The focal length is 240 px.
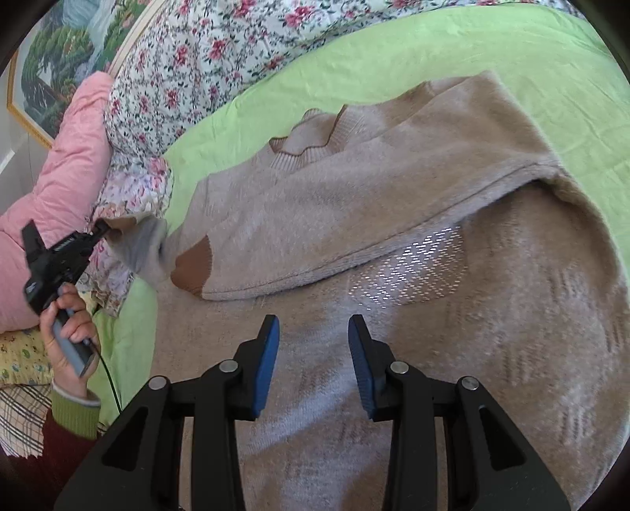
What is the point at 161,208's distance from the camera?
1.885 feet

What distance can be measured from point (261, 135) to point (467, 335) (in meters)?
0.424

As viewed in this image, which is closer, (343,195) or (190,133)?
(343,195)

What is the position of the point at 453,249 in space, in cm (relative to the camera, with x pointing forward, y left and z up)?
(13.0, -8.3, 0.7)

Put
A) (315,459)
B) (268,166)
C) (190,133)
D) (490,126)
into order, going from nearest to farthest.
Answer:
(315,459) → (490,126) → (268,166) → (190,133)

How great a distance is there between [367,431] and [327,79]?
0.445 meters

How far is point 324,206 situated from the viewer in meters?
0.204

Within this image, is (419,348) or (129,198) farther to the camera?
(129,198)

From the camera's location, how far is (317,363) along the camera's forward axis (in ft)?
0.479

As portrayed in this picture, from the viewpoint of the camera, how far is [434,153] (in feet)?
0.540

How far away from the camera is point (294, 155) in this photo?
10.98 inches

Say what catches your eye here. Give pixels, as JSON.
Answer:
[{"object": "green bedsheet", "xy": [531, 70]}]

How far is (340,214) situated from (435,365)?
0.424 ft

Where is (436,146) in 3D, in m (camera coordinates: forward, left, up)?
(0.168, -0.100, 0.094)

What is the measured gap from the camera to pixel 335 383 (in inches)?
5.33

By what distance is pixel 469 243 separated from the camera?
0.409 feet

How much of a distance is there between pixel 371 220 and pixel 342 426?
0.443 ft

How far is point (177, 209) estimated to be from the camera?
490 millimetres
